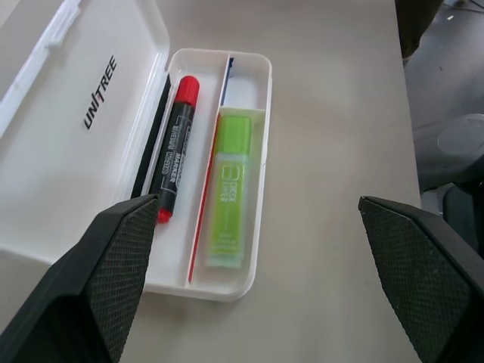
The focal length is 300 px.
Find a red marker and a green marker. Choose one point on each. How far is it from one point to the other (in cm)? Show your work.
Red marker: at (167, 177), depth ≈ 19.9 cm
Green marker: at (225, 249), depth ≈ 18.4 cm
Gap in the image plane ≈ 6.0 cm
Depth gap = 19.9 − 18.4 = 1.5 cm
Total distance = √(gap in the image plane² + depth gap²) = √(6.0² + 1.5²) = 6.2 cm
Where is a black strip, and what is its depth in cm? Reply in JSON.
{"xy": [156, 122], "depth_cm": 23.0}
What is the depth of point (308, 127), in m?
0.231
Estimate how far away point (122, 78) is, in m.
0.197
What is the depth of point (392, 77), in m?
0.253
